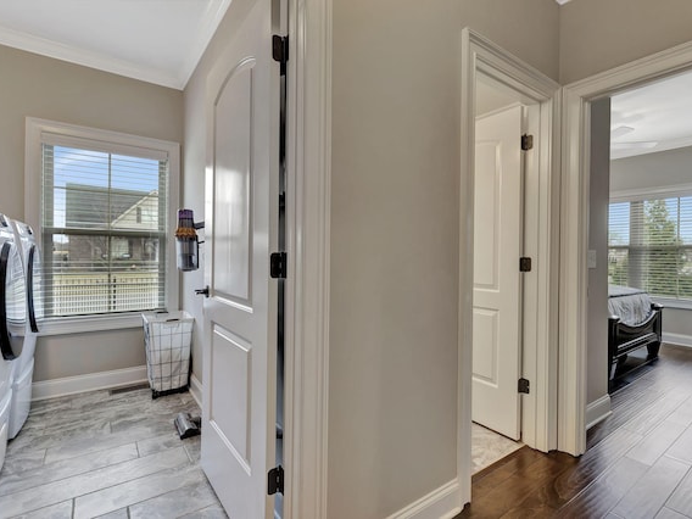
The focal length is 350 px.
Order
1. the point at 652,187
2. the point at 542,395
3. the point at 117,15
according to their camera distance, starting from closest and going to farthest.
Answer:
the point at 542,395 < the point at 117,15 < the point at 652,187

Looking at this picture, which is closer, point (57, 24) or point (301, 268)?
point (301, 268)

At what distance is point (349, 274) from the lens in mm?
1259

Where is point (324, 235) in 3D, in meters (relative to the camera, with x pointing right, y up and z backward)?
(-0.07, 0.08, -1.18)

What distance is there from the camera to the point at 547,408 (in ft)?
6.66

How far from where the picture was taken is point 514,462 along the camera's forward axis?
1.96 meters

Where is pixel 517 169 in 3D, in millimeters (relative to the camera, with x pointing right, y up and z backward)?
(1067, 558, -2145)

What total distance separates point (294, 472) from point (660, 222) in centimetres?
616

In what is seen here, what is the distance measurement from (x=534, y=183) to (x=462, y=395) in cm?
132

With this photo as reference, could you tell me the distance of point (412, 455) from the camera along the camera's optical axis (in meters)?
1.43

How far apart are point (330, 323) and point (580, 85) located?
78.1 inches

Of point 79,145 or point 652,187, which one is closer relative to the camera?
point 79,145

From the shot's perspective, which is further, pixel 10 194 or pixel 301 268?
pixel 10 194

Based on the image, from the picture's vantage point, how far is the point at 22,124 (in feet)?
8.94

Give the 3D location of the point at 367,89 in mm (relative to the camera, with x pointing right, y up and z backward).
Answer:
(80, 634, -1298)

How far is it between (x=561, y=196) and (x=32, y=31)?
389cm

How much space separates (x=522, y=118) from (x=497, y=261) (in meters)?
0.90

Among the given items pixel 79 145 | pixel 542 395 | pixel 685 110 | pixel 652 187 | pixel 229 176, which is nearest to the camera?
pixel 229 176

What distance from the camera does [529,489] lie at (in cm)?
173

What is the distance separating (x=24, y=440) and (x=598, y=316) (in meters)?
3.82

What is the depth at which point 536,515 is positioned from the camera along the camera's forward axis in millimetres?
1549

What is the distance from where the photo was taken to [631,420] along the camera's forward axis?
243 cm

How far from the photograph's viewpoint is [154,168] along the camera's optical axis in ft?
10.8
